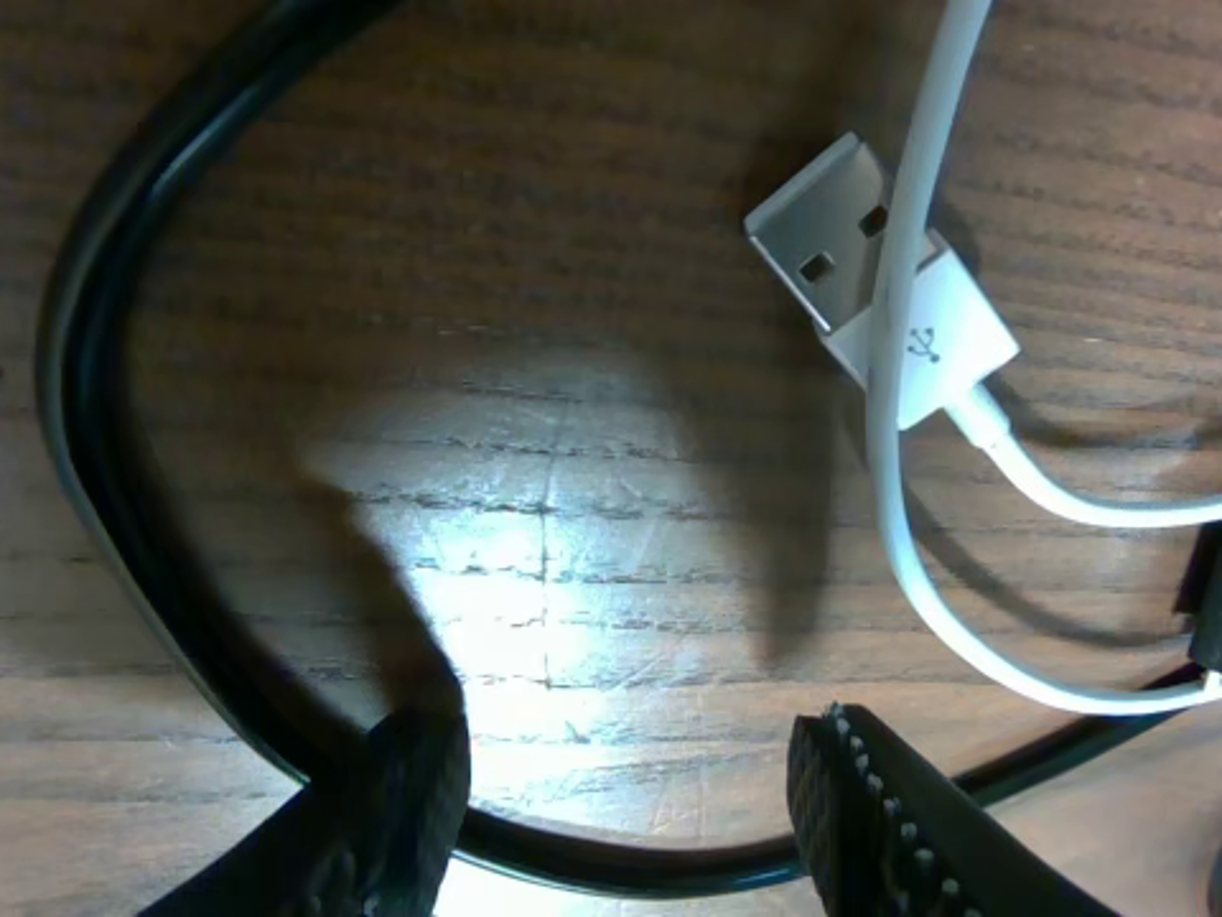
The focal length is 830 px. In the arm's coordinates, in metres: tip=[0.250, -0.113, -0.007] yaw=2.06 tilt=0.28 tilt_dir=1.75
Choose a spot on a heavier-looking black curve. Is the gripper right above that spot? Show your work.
Heavier-looking black curve: at (288, 36)
Going straight down, the gripper lands at: (609, 708)
Error right in the image ≈ -0.023 m
Error up in the image ≈ 0.074 m
Image right, in the arm's axes = (cos(yaw), sin(yaw)) = (cos(2.06), sin(2.06)) = (-0.470, 0.883)
Image up, in the arm's axes = (-sin(yaw), cos(yaw)) = (-0.883, -0.470)
Move = error right × image right + error up × image up = -0.023 × (-0.470, 0.883) + 0.074 × (-0.883, -0.470) = (-0.055, -0.055) m
Goal = tip + move = (0.250, -0.113) + (-0.055, -0.055) = (0.195, -0.168) m
Distance to move = √((-0.055)² + (-0.055)²) = 0.078 m
Lined up (within 0.02 m)? 0.078 ≥ 0.02, so no
